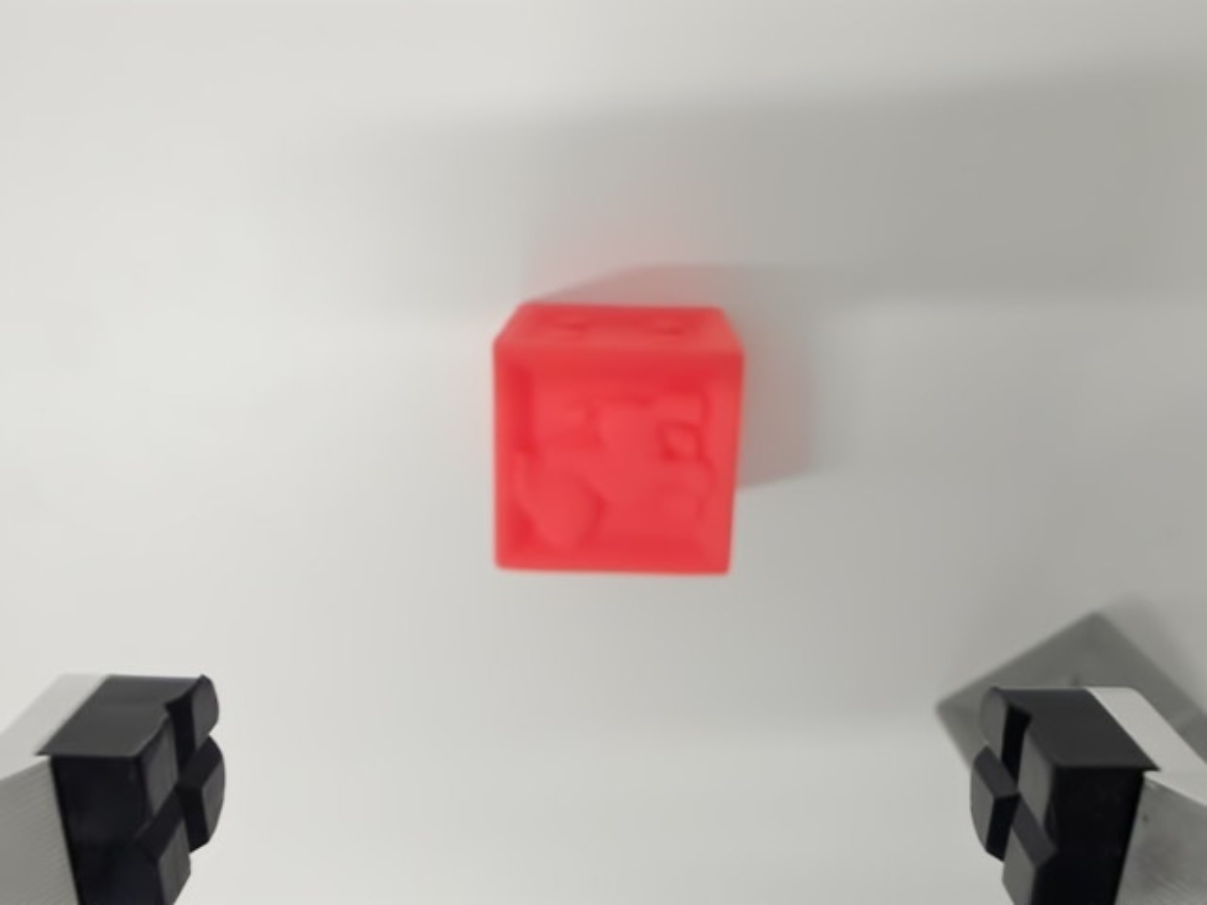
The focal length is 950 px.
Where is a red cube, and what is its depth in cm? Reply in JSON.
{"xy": [617, 400], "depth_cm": 20.9}
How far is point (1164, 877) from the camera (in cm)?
8.8
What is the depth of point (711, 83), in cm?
23.6
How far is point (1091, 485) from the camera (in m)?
0.265
